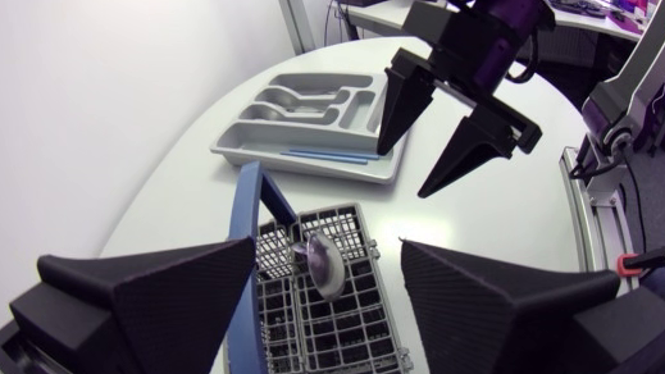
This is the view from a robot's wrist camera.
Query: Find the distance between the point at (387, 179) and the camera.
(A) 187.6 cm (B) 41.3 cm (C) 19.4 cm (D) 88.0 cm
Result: B
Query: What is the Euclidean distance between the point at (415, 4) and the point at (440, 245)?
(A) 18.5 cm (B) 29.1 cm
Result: B
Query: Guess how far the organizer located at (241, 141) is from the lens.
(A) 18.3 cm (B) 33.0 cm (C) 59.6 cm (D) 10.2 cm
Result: C
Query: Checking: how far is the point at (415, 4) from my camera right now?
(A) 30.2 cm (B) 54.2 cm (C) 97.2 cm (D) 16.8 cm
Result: D
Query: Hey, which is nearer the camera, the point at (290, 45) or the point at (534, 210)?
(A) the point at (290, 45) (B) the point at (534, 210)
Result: B
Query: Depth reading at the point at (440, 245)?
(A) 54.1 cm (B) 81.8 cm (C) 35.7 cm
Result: C
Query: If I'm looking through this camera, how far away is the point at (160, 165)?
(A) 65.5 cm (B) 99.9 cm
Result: A
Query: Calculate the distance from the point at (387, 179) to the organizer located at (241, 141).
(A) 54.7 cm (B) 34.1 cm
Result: B
